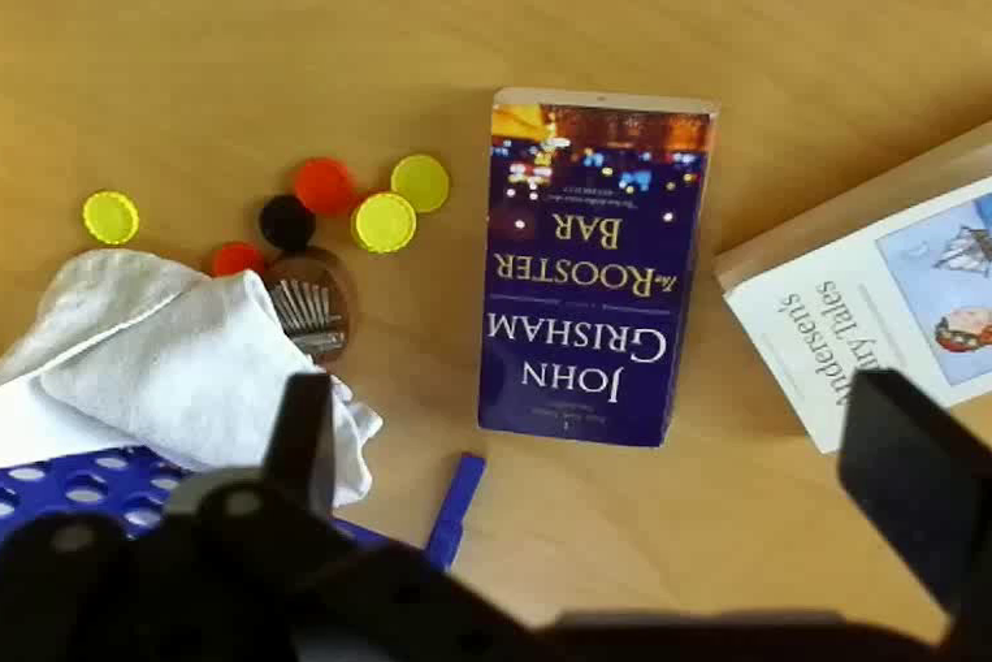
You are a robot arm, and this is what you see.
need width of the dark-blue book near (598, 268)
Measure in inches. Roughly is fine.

Looks like 4 inches.

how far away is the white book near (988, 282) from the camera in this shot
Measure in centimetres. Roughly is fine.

Roughly 45 centimetres.

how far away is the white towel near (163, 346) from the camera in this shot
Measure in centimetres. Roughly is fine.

51 centimetres from the camera.

